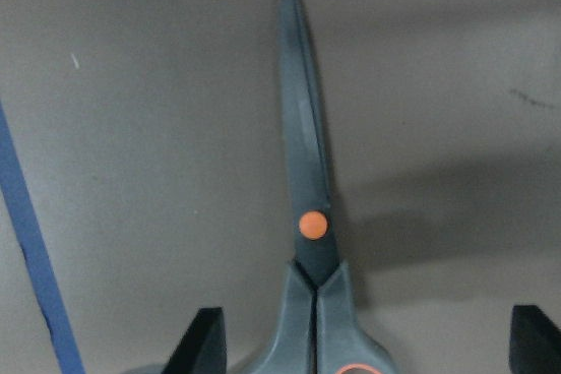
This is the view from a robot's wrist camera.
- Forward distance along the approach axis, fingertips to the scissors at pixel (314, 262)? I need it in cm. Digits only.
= 1.4
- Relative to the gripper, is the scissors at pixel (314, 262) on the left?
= yes
